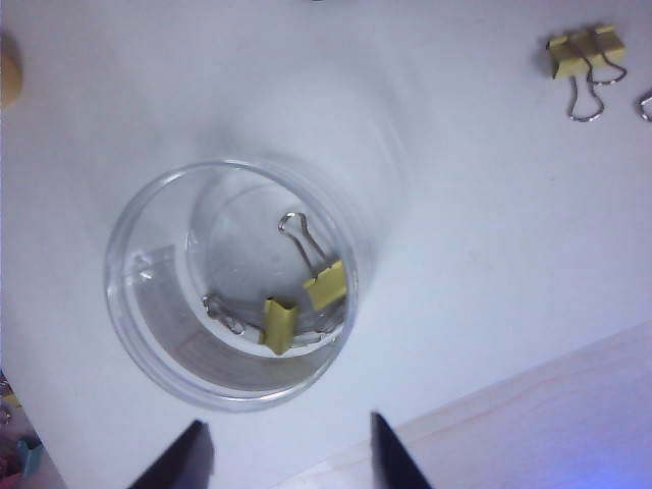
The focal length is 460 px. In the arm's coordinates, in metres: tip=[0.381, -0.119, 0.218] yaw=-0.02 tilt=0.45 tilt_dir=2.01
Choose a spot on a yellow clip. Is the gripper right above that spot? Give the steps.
Yellow clip: pixel (277, 336)
Going straight down, the gripper lands at: (374, 295)
Gap right in the image ~ -0.048 m
Gap up in the image ~ -0.022 m
Image right, in the arm's axes = (cos(yaw), sin(yaw)) = (cos(-0.02), sin(-0.02)) = (1.000, -0.020)
Image up, in the arm's axes = (-sin(yaw), cos(yaw)) = (0.020, 1.000)
Move = gap right * image right + gap up * image up = -0.048 * (1.000, -0.020) + (-0.022) * (0.020, 1.000) = (-0.048, -0.021) m
Goal = tip + move = (0.381, -0.119) + (-0.048, -0.021) = (0.333, -0.140) m
Distance to move = sqrt((-0.048)**2 + (-0.021)**2) = 0.052 m
Lined up (within 0.02 m)? 0.052 >= 0.02, so no
